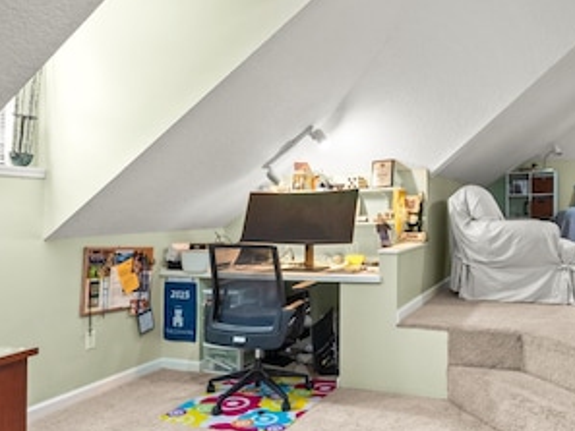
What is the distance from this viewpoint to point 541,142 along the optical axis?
254 inches

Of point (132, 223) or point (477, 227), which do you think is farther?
point (477, 227)

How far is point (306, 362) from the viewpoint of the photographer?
394 cm

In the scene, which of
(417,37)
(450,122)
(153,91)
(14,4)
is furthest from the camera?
(450,122)

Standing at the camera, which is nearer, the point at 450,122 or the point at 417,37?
the point at 417,37

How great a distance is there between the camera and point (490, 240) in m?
4.04

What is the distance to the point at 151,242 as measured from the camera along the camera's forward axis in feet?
12.5

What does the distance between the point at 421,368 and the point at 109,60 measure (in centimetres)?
244

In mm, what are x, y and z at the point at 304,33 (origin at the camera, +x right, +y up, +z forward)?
(98, 885, 2585)

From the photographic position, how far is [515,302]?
3.93 meters

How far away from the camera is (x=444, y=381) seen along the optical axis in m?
3.08

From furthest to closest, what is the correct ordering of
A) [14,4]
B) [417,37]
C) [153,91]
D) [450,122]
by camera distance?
1. [450,122]
2. [417,37]
3. [153,91]
4. [14,4]

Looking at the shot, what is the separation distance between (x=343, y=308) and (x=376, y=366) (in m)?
0.41

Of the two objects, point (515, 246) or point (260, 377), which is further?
point (515, 246)

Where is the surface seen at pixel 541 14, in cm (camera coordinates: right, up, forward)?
(151, 120, 298)

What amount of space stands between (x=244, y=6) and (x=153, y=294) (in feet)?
7.09

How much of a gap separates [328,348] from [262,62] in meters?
2.24

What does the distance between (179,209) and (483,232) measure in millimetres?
2298

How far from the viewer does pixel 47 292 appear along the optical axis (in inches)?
123

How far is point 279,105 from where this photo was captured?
3.11 metres

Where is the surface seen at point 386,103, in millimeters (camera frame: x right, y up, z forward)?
(719, 802, 3729)

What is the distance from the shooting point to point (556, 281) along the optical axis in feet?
12.6

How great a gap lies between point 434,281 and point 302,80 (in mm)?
2259
